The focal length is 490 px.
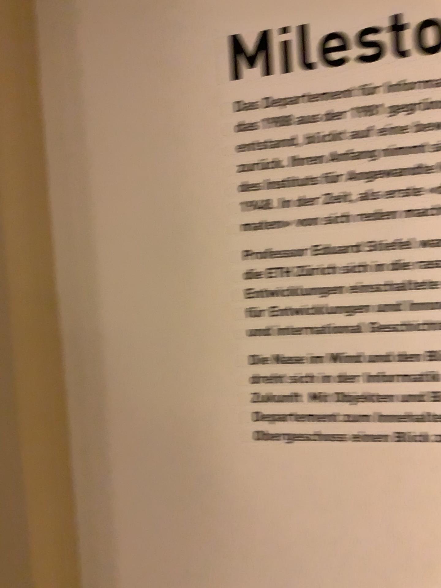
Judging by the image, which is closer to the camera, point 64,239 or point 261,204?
point 261,204

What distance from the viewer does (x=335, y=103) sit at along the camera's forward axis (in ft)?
2.58

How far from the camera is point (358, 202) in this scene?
79 centimetres

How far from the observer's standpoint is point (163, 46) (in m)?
0.83

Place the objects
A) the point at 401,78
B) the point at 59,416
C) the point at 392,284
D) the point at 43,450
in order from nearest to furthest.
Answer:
the point at 401,78 < the point at 43,450 < the point at 59,416 < the point at 392,284

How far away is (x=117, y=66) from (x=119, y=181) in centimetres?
20

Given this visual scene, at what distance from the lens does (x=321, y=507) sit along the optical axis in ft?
2.71

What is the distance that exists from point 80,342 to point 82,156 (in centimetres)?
33

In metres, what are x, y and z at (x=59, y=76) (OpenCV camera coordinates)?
(-0.28, -0.38, 0.87)

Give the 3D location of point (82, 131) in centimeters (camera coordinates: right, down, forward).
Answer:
(-24, -28, 87)

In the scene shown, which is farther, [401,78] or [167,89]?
[167,89]

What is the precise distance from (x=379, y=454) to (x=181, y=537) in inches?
14.9

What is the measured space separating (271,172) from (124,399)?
474 mm

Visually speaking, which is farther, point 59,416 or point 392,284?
point 392,284

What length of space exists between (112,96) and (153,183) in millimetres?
169

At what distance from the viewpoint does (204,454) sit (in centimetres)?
86

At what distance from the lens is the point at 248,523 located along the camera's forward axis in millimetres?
854

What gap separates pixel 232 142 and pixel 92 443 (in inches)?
23.3

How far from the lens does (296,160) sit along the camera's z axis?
0.81 metres

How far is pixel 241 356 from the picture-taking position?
2.76 feet

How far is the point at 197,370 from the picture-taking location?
2.81 feet

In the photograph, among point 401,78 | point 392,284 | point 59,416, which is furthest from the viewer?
point 392,284

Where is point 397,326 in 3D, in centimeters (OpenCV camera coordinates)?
(30, 6, 82)
